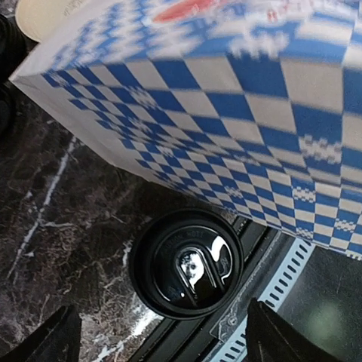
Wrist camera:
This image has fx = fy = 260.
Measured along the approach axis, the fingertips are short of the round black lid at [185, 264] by 72 mm.
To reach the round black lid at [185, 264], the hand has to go right.
